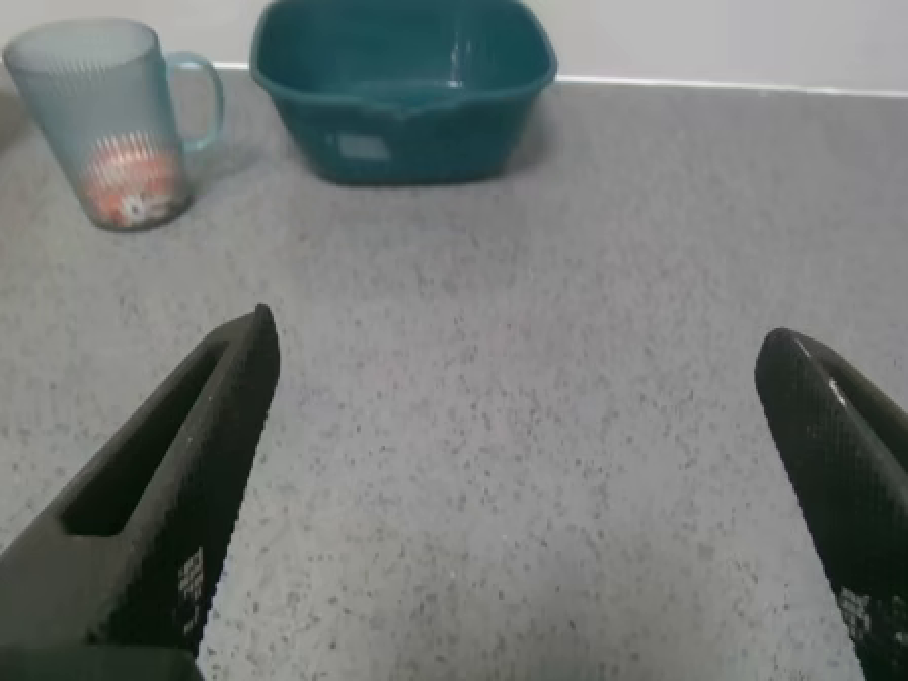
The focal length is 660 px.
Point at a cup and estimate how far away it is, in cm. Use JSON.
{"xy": [108, 132], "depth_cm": 38.7}
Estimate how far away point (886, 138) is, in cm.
56.7
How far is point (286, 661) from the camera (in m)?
0.253
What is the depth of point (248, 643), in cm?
25.8
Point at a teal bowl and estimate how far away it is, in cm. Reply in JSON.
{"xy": [400, 80], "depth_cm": 57.5}
